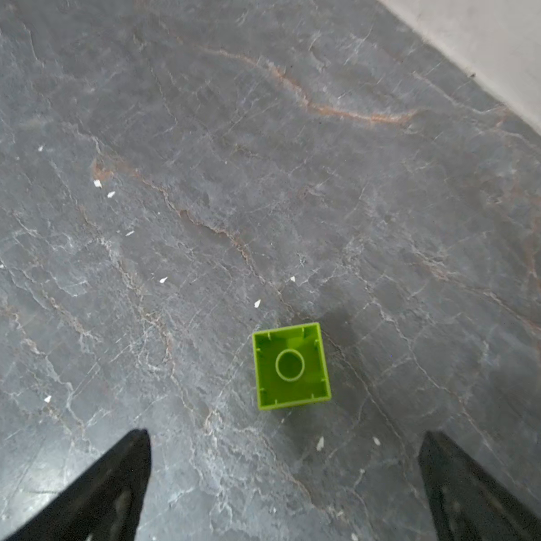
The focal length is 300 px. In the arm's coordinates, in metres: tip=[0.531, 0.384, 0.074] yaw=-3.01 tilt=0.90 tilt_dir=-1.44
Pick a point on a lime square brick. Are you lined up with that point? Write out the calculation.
Lime square brick: pixel (291, 364)
Going straight down, the gripper lands at: (293, 436)
Offset right in the image ≈ 0.000 m
Offset up in the image ≈ 0.028 m
Image right, in the arm's axes = (cos(yaw), sin(yaw)) = (cos(-3.01), sin(-3.01)) = (-0.991, -0.131)
Image up, in the arm's axes = (-sin(yaw), cos(yaw)) = (0.131, -0.991)
Move = offset right × image right + offset up × image up = 0.000 × (-0.991, -0.131) + 0.028 × (0.131, -0.991) = (0.004, -0.028) m
New position = tip + move = (0.531, 0.384) + (0.004, -0.028) = (0.535, 0.356) m
Length of the move = √(0.004² + (-0.028)²) = 0.028 m
Lined up (within 0.02 m)? 0.028 ≥ 0.02, so no
